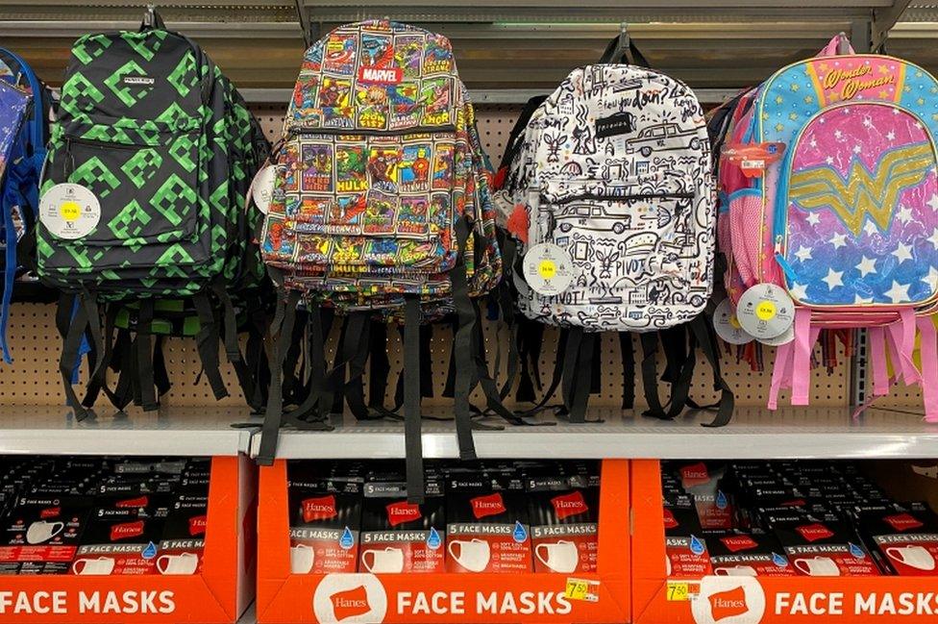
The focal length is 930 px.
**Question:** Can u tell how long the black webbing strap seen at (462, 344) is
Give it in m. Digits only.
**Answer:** 0.37

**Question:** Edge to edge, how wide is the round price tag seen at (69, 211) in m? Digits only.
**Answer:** 0.09

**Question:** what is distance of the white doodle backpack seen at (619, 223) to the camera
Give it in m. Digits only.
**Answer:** 1.48

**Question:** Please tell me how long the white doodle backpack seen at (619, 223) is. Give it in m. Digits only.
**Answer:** 0.60

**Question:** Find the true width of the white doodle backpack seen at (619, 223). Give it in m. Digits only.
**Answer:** 0.32

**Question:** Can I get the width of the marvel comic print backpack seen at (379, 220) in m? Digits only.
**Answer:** 0.36

